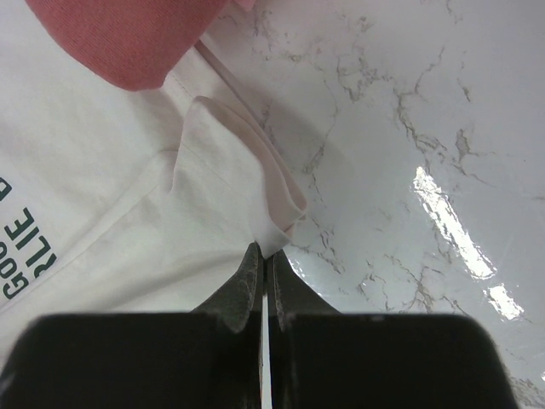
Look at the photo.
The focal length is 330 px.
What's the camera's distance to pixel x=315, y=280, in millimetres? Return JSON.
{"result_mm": 176}
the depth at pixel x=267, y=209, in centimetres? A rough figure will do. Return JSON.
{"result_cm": 15}
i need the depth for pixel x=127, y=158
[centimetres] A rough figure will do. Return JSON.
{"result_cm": 20}
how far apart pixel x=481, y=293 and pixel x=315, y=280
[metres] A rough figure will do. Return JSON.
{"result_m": 0.08}
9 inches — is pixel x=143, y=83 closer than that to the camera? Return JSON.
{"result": true}
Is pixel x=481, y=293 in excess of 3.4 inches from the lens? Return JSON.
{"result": true}
